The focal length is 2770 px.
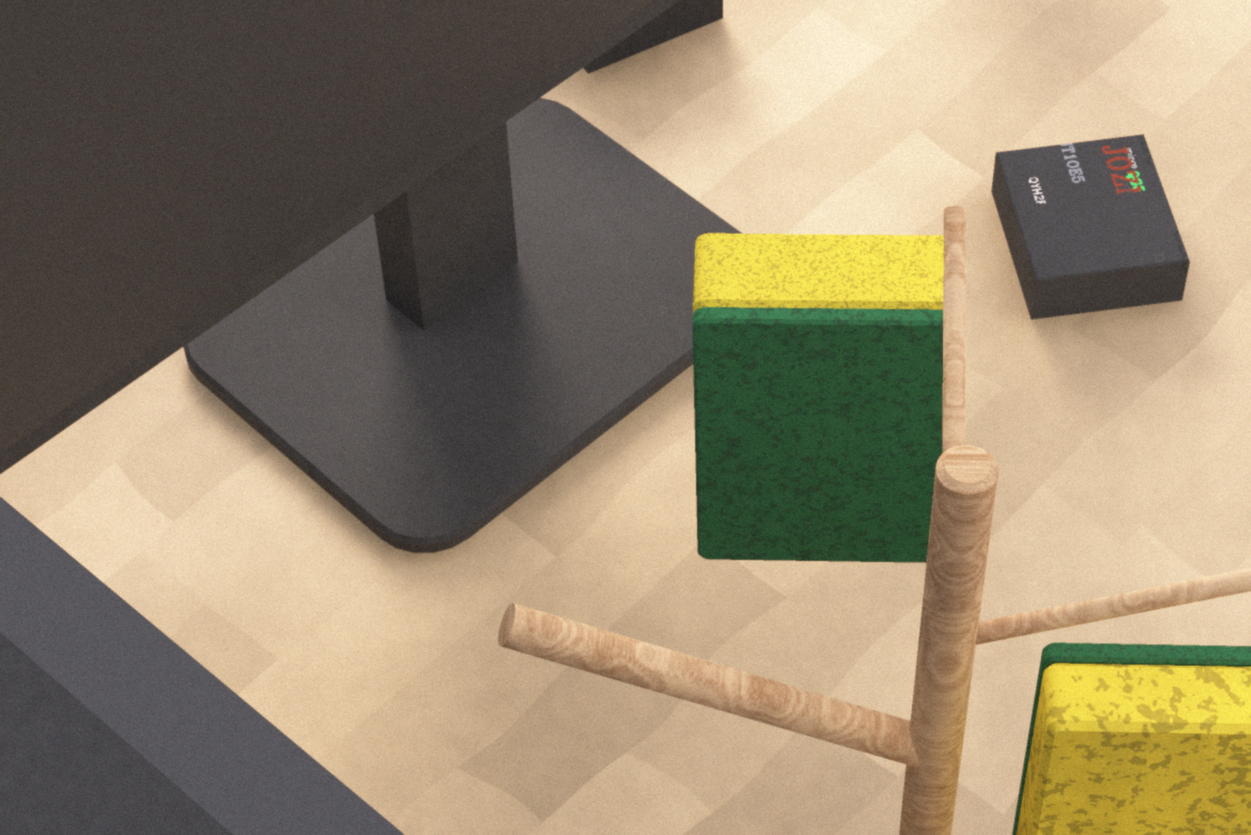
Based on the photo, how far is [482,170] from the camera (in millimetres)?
1154

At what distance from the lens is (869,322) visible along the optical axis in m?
0.770

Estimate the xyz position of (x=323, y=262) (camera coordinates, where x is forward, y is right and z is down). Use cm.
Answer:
(121.7, -13.3, -6.8)

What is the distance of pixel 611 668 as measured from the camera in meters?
0.748

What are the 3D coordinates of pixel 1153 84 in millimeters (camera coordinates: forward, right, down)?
(1286, 245, -154)

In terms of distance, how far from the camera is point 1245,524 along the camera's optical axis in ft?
3.703

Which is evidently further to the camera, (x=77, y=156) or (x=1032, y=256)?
(x=1032, y=256)

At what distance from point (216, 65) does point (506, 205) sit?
0.227 m

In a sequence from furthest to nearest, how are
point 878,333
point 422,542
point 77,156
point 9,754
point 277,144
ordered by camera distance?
1. point 422,542
2. point 277,144
3. point 77,156
4. point 878,333
5. point 9,754

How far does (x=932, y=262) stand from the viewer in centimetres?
78.3

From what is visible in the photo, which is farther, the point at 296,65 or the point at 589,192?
the point at 589,192

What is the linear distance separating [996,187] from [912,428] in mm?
448

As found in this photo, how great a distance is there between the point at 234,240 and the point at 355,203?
62mm

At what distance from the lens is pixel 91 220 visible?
3.206 ft

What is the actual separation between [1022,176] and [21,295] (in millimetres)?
460

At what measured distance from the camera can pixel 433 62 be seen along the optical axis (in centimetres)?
106.9

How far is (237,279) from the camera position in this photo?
105.8 centimetres
